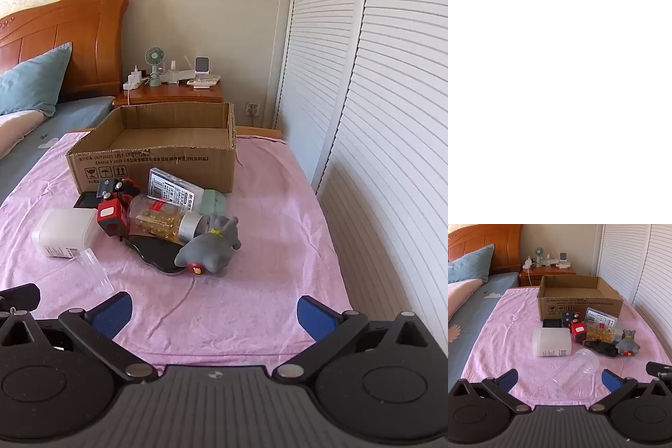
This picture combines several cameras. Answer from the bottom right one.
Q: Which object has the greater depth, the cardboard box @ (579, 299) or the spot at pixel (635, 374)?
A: cardboard box @ (579, 299)
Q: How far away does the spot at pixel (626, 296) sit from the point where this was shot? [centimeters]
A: 85
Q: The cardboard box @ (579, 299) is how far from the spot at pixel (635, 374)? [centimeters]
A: 24
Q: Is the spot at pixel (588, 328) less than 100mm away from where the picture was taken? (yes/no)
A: No.
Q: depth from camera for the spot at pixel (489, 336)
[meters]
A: 0.33
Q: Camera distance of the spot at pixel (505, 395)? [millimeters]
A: 68
